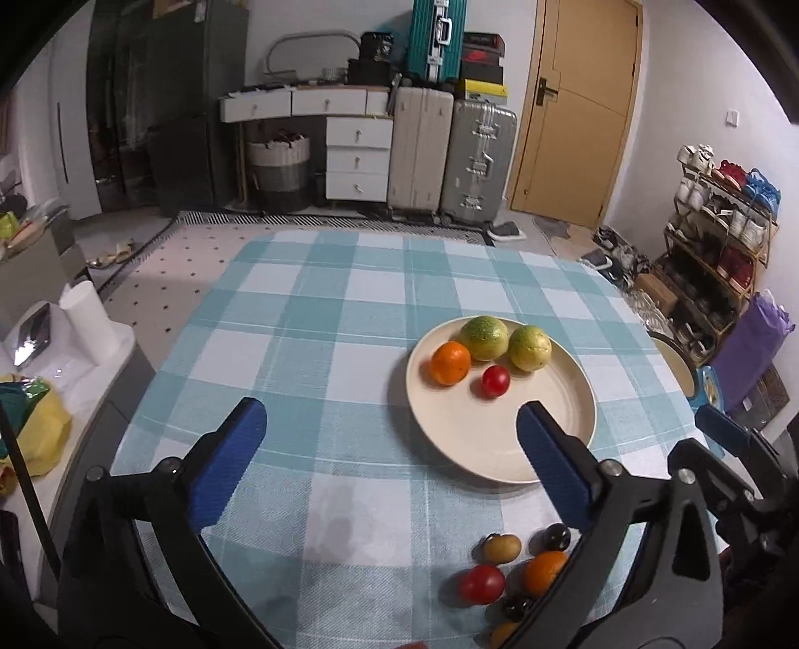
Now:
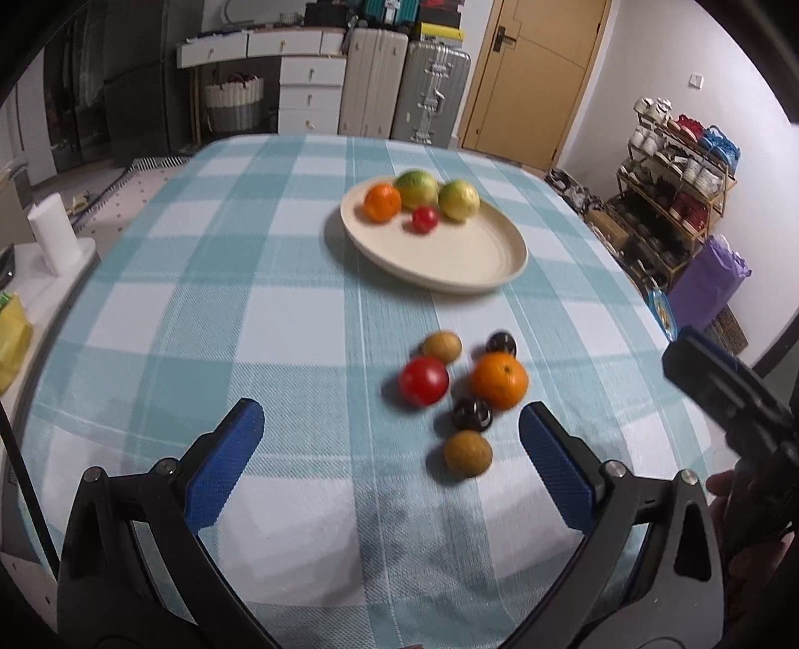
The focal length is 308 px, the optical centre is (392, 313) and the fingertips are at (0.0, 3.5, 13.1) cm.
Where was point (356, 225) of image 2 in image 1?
[422, 387]
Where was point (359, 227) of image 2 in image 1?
[425, 390]
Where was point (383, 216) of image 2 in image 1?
[452, 381]
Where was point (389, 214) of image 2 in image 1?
[458, 379]
